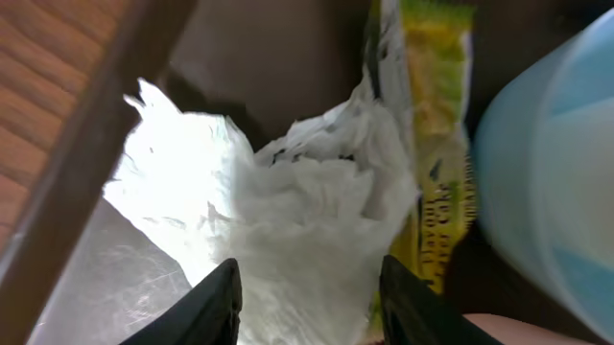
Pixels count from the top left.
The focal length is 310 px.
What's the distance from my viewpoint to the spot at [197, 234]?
About 108 millimeters

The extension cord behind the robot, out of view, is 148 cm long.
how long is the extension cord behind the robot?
The extension cord is 148 cm long.

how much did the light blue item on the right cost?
Can't tell from the photo

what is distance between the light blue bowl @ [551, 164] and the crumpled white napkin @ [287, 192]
About 84 millimeters

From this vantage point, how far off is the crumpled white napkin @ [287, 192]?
About 105 millimeters

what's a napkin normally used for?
Wiping hands or mouth

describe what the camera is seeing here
Two dark gripper fingers are over a crumpled white piece of material in a dark tray or bin, with a yellow wrapper and a light blue rounded item to the right and a brown wood-grain surface at the upper left.

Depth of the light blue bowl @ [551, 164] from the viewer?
About 96 millimeters

